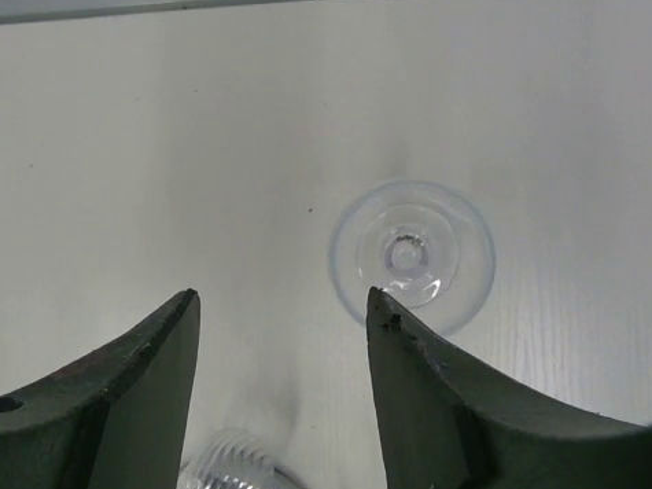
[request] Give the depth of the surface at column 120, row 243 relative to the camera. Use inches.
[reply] about 17.0 in
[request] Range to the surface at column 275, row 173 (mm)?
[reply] about 413 mm
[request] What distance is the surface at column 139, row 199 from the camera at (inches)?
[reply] about 16.9 in
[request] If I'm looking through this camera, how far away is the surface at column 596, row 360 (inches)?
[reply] about 15.0 in
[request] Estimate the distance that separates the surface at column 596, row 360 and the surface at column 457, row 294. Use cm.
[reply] about 10.2 cm
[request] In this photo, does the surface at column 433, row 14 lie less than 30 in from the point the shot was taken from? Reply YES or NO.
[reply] YES
